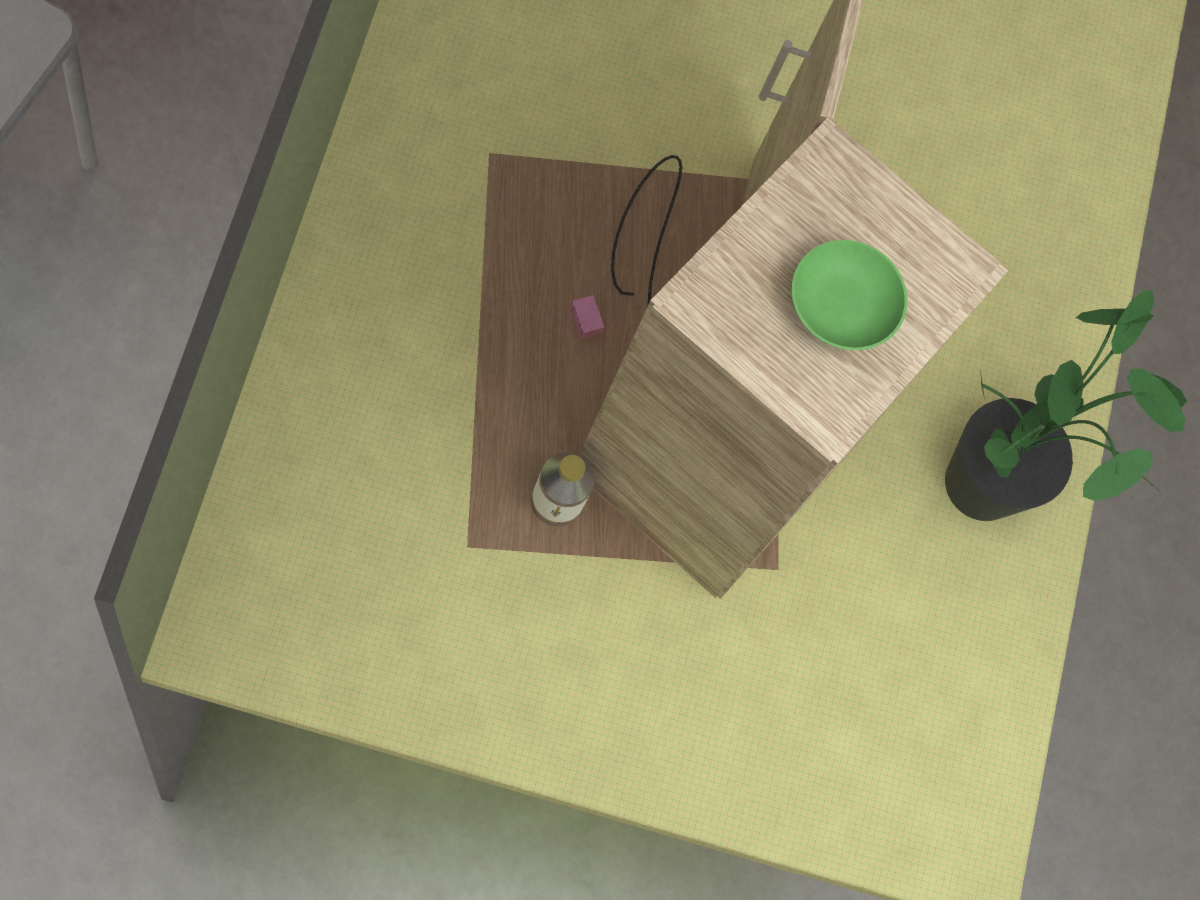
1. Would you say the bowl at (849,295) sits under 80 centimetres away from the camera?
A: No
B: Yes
A
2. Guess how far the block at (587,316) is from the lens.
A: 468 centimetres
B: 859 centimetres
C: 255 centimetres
C
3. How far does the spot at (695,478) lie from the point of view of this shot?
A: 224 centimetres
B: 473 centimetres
A
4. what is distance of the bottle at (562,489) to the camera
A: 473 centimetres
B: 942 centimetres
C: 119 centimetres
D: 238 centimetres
D
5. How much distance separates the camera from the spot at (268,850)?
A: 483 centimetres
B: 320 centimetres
B
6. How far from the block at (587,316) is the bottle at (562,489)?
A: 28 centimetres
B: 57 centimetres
A
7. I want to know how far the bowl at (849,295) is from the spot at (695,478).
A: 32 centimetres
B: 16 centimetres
A
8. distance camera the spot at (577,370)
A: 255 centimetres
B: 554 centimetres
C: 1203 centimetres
A
